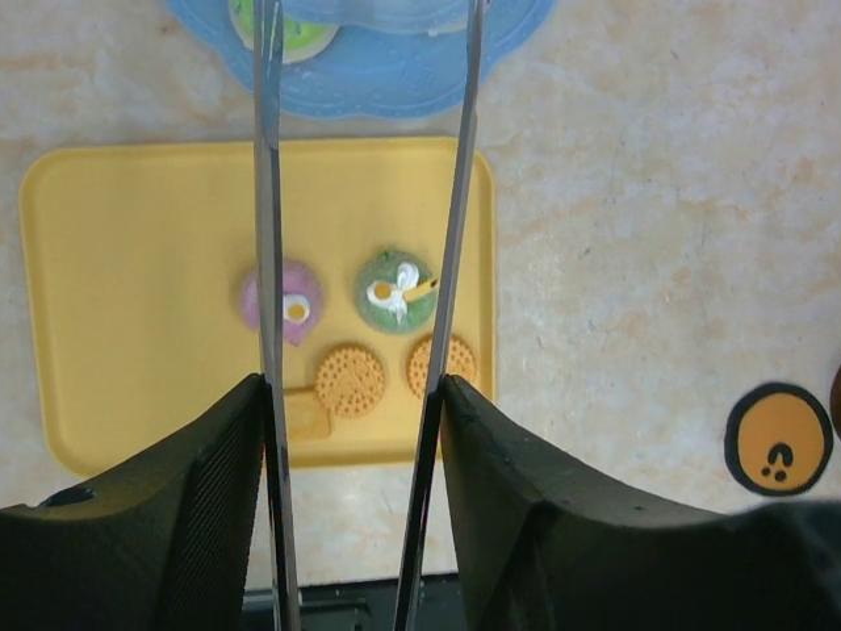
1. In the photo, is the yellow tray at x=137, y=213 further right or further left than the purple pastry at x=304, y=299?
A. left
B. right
A. left
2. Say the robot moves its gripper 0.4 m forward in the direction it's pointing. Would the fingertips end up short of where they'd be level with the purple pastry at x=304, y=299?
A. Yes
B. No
B. No
